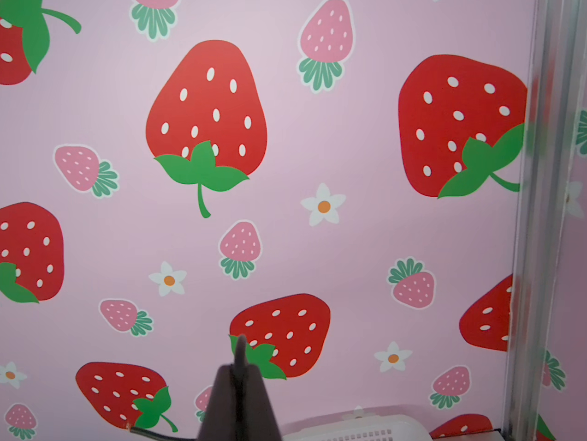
the spot at (475, 405) depth ... 25.7 in
which nearer the spot at (455, 260) or the spot at (67, 155) ... the spot at (67, 155)
distance from camera to the spot at (516, 389) ... 24.2 in
